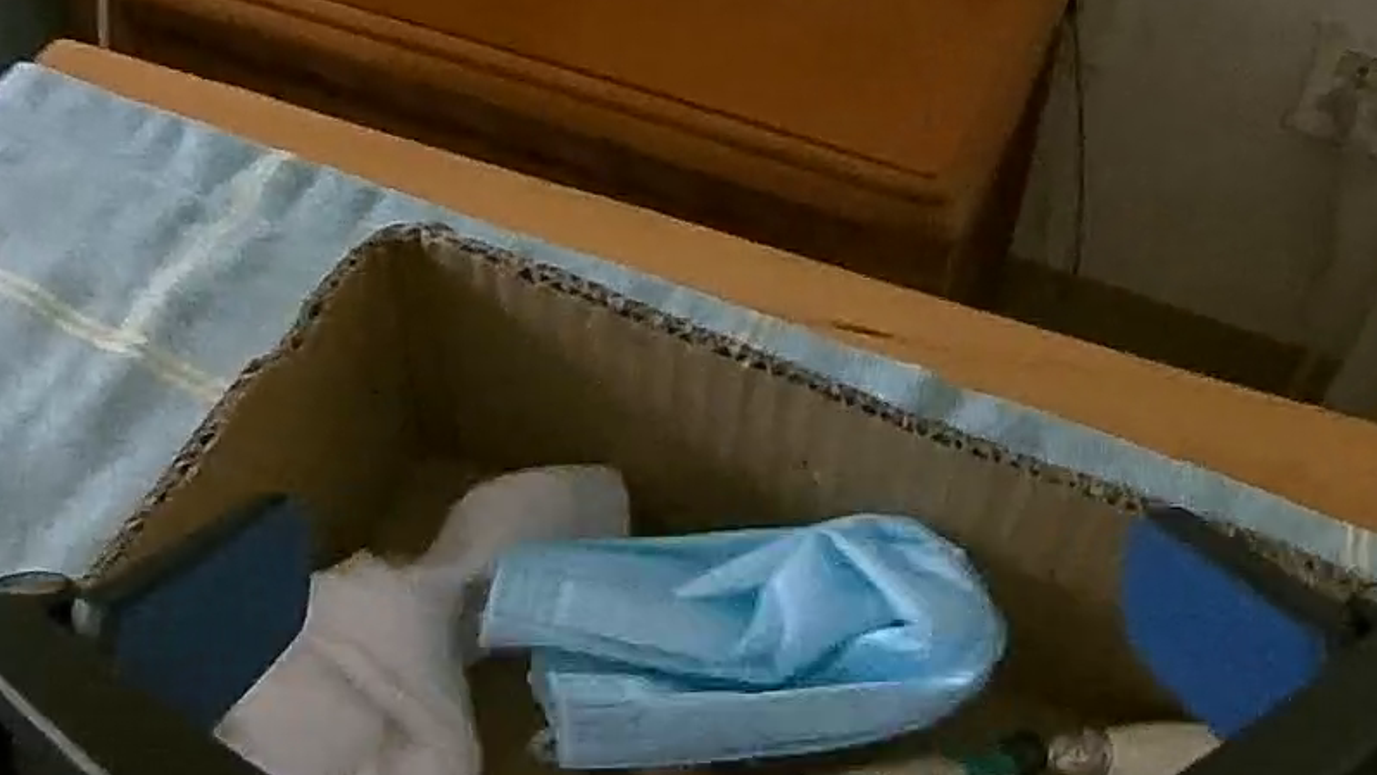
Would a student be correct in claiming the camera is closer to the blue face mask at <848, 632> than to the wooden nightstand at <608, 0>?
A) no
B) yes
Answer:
B
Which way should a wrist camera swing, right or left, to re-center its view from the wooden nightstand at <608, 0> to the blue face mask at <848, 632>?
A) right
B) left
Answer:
A
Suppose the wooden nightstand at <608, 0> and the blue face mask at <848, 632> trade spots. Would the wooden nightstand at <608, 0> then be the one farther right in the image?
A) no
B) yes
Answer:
B
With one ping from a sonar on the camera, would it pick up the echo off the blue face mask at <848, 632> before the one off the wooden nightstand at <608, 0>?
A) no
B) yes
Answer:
B
